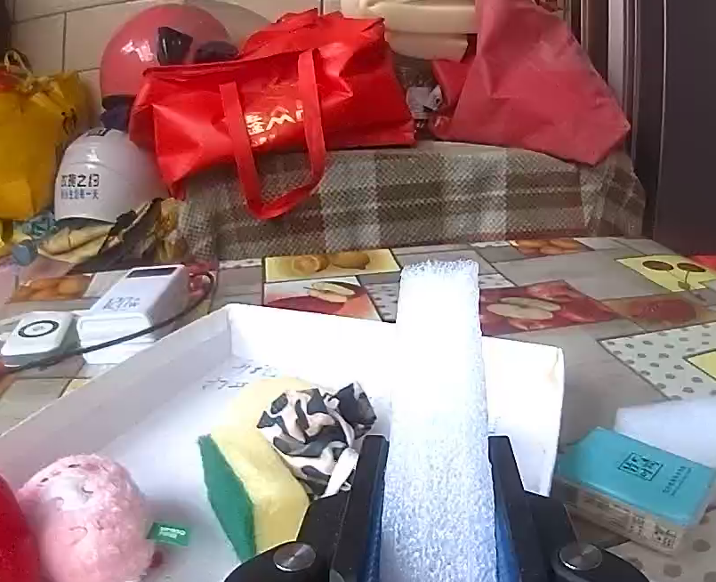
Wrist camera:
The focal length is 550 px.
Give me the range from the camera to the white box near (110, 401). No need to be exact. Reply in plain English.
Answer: Its depth is about 12 in.
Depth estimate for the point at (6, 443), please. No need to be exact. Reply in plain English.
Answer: Roughly 9 in.
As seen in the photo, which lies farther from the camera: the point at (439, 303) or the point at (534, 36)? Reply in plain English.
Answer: The point at (534, 36) sits farther back.
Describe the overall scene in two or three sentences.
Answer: A gripper holds a strip of white foam over a table with a fruit-patterned cover, near a shallow white box holding a few soft items. Other small things sit around the box, including a teal-lidded case and some white devices. Behind the table, bags and helmets rest on and beside a surface draped in plaid cloth.
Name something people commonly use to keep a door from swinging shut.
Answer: A doorstop
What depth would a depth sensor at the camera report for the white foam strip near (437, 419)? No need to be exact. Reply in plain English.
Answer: The white foam strip near (437, 419) sits about 4 in away.
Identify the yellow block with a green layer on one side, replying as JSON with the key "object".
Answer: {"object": "sponge"}
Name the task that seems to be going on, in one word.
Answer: Grasping
